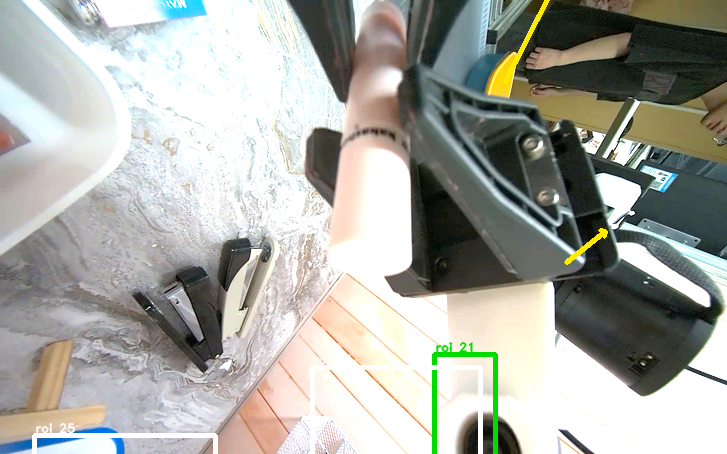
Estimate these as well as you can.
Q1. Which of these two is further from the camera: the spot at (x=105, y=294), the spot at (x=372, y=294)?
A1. The spot at (x=372, y=294).

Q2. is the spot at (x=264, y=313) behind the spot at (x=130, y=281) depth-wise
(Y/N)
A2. Y.

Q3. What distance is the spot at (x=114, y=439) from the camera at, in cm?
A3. 23.3 centimetres.

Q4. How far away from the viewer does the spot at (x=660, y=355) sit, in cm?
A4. 12.0 centimetres.

